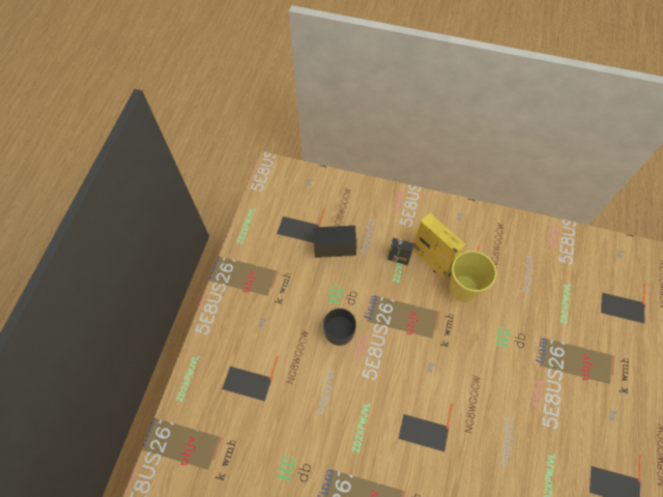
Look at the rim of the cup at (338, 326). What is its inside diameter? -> 6.4 centimeters
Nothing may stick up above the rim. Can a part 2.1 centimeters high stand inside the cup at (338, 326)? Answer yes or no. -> yes
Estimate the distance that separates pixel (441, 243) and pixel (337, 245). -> 21.6 centimeters
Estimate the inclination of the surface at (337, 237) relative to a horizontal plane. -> 0 degrees
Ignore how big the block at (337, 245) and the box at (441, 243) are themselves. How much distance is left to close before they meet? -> 12.3 centimeters
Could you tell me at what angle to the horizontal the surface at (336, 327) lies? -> 0 degrees
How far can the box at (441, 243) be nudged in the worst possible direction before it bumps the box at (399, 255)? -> 1.7 centimeters
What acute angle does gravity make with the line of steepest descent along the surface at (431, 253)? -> 0 degrees
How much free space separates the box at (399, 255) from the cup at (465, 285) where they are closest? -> 8.6 centimeters
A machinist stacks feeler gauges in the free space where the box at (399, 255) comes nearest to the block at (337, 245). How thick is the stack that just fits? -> 6.8 centimeters
